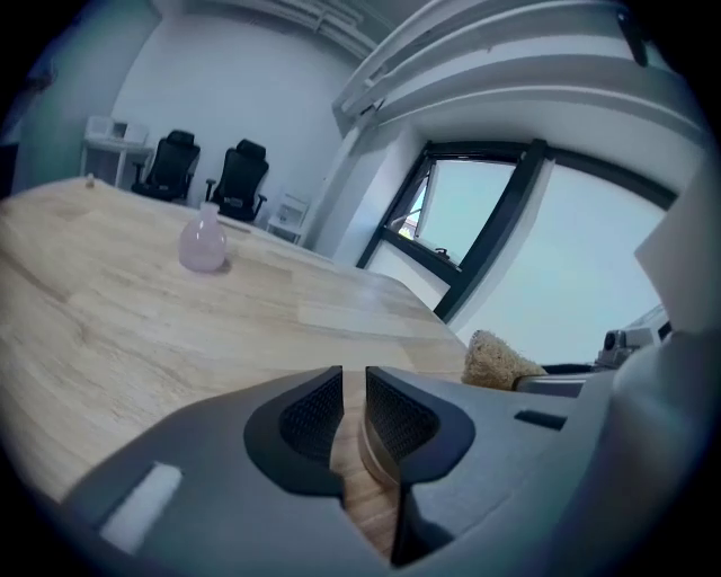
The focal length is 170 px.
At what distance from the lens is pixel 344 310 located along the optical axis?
32.2 cm

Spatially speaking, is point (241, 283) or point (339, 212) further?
point (339, 212)

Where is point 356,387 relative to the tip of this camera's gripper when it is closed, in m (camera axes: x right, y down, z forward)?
(-0.010, 0.069, 0.075)

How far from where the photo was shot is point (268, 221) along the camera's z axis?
66.62 inches

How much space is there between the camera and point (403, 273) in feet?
3.981

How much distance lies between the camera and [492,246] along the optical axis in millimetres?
660

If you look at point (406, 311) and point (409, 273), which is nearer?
point (406, 311)

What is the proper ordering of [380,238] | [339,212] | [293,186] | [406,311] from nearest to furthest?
[406,311] → [380,238] → [339,212] → [293,186]

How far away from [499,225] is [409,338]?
739mm

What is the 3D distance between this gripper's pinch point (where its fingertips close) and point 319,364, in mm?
106

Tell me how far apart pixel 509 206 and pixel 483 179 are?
403 millimetres

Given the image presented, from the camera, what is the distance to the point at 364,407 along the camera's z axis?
164 mm

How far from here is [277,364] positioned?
0.161 m

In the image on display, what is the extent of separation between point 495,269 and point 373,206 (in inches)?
40.40

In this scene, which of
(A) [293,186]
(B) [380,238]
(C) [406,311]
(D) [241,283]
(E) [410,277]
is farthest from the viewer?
(A) [293,186]

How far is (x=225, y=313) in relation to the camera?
176 millimetres

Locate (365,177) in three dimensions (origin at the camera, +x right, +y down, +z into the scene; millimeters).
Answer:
(62, -949, 1359)

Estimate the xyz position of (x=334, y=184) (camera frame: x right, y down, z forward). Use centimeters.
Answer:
(-28.3, -116.2, 179.0)

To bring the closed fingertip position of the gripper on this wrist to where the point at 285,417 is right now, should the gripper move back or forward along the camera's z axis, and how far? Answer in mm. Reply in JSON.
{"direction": "back", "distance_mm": 53}

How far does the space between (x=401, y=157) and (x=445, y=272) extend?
1033 millimetres

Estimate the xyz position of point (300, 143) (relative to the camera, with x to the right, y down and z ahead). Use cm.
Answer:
(-69.9, -169.4, 163.6)

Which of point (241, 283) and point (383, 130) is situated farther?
point (383, 130)

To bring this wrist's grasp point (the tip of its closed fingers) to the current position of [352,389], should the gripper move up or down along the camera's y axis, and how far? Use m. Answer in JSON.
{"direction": "down", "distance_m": 0.069}

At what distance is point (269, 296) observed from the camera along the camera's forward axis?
247 millimetres

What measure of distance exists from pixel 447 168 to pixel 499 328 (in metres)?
1.234

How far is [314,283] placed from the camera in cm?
35.7

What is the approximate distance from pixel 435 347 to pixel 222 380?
40.0cm
